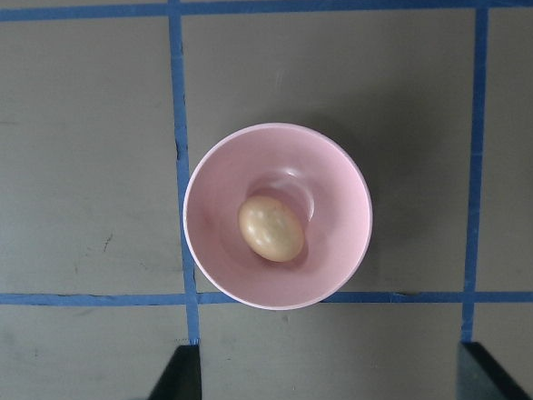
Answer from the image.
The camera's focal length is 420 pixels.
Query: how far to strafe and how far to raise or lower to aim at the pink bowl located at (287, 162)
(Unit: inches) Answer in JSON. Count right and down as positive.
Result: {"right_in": -0.7, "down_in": -2.8}
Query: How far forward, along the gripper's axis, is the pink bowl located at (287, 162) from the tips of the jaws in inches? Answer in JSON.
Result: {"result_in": 7.1}
